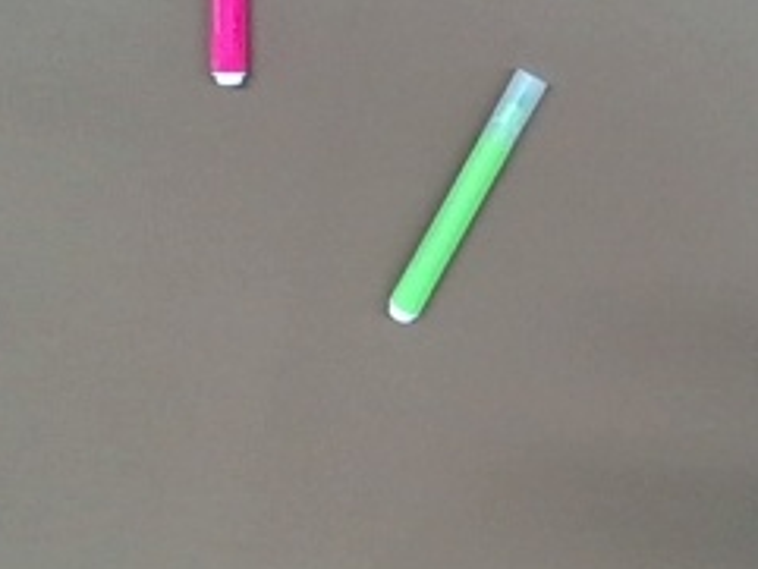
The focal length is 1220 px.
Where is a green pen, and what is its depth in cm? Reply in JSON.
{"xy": [460, 209], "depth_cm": 57.4}
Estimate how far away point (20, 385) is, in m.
0.613
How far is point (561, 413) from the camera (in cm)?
60.5
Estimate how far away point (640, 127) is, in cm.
56.9
